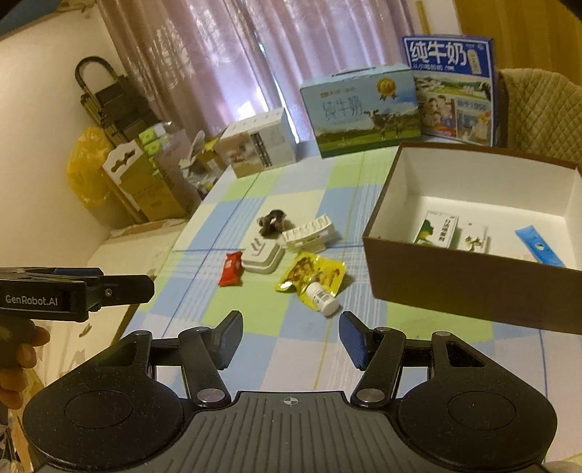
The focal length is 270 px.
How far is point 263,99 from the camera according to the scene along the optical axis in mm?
1518

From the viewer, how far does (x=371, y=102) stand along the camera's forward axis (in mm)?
560

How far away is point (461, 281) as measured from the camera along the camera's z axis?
0.854ft

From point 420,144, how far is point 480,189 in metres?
0.137

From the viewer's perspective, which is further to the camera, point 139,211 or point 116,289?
point 139,211

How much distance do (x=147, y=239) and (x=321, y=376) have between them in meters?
1.309

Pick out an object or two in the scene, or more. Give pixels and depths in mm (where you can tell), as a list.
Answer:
- white charger block [261, 257]: 473 mm
- red candy packet [230, 269]: 479 mm
- brown open box [469, 280]: 251 mm
- white clip [309, 232]: 454 mm
- dark hair tie [271, 221]
- yellow snack pouch [314, 275]: 412 mm

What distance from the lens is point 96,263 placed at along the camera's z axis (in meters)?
1.378

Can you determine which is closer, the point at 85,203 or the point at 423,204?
the point at 423,204

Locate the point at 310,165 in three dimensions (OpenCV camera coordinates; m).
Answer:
(0.052, -0.229, 0.694)

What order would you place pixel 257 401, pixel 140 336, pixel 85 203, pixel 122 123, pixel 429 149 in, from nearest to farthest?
1. pixel 257 401
2. pixel 140 336
3. pixel 429 149
4. pixel 85 203
5. pixel 122 123

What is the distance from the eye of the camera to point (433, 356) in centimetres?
7.3

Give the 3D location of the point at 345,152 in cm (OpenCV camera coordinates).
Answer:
(14.4, -26.2, 67.4)

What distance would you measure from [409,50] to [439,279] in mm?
578

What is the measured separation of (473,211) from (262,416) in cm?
50.2

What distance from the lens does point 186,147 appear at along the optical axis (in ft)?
4.609

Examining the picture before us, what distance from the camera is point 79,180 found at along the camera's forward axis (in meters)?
1.241

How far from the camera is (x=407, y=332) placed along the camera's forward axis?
31.8 cm
